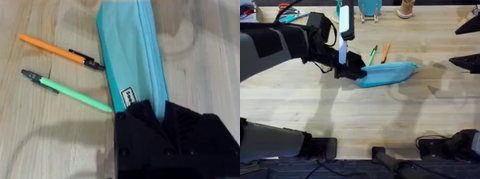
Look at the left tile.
> Am I right that the point at (237, 61) is closer to the camera than the green pen near (65, 89), or not?
No.
> Order the point at (179, 67) and the point at (10, 100) by distance to the camera: which is closest?
point at (10, 100)
> Find the depth of the point at (84, 140). In centimeters, please. Leave out the unit.
24.9
